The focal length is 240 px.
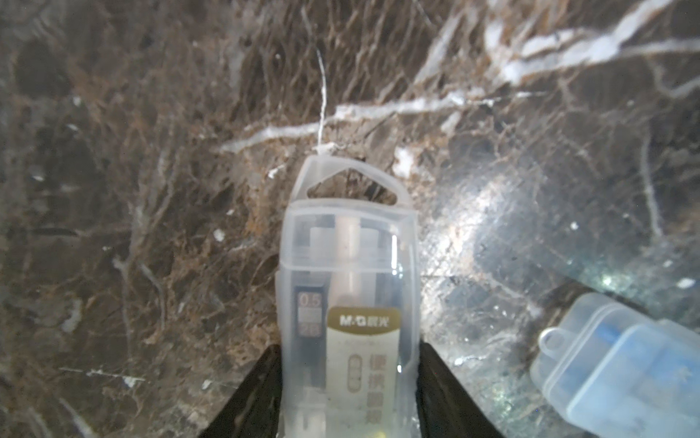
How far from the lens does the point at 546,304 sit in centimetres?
9.1

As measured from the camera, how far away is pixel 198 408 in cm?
10.3

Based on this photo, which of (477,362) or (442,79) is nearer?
(442,79)

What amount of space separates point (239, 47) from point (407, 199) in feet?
0.223

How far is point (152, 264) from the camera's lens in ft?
0.293

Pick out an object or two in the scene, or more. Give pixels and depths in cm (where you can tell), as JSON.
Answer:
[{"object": "clear plastic compass-set case", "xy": [347, 265]}, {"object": "brown marble counter", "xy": [151, 190], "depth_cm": 8.3}]

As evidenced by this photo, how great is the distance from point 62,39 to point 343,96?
3.39 inches

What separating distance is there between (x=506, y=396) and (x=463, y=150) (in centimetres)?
9.5

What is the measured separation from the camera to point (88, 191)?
8.4 cm

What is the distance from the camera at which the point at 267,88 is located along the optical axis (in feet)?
0.250

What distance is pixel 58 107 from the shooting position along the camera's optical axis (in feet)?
0.255

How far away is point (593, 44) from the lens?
0.073 meters

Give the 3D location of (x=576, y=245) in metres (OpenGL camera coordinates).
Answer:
(0.081, -0.009, -0.086)

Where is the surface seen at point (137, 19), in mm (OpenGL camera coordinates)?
(-62, 55, -72)

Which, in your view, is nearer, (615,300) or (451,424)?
(451,424)

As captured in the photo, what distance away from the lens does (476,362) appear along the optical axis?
0.097 meters

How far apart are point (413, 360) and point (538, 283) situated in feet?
0.173
